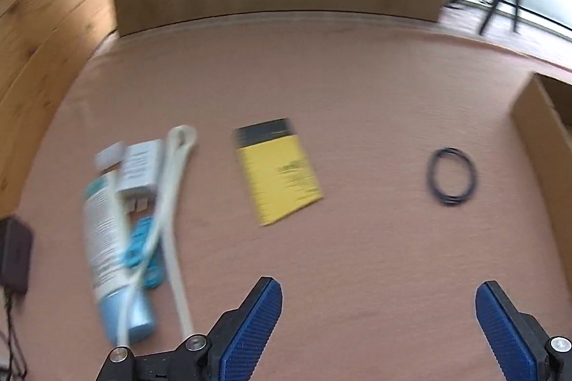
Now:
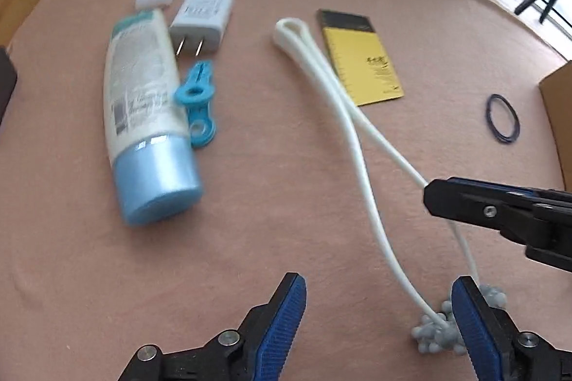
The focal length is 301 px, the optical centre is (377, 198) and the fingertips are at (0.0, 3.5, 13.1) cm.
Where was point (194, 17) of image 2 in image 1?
[132, 178]
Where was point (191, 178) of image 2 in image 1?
[143, 316]
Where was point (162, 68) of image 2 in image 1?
[114, 233]
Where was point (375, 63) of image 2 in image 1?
[288, 170]
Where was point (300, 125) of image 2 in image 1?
[221, 255]
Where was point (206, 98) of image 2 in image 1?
[146, 252]
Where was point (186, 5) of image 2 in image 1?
[125, 168]
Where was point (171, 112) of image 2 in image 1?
[125, 269]
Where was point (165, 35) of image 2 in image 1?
[115, 200]
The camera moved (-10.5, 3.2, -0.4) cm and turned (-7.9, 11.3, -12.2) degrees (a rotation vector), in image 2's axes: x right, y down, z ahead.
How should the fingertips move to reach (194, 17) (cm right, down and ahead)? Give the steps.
In image 1: (132, 178)
Lens distortion: too large to triangulate
Estimated depth ≈ 13.3 cm
Right of the camera ≈ -11.2 cm
Down from the camera ≈ -11.1 cm
From the fingertips = (right, down, depth) - fingertips = (-11.2, -11.1, 13.3) - (0.0, 3.5, 13.1) = (-11.2, -14.6, 0.2) cm
Would closing now pinch that exact spot? no
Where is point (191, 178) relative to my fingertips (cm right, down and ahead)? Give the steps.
In image 1: (143, 316)
Lens distortion: too large to triangulate
Estimated depth ≈ 11.7 cm
Right of the camera ≈ -8.4 cm
Down from the camera ≈ -0.9 cm
From the fingertips = (right, down, depth) - fingertips = (-8.4, -0.9, 11.7) - (0.0, 3.5, 13.1) = (-8.4, -4.4, -1.4) cm
Would closing now pinch that exact spot? no
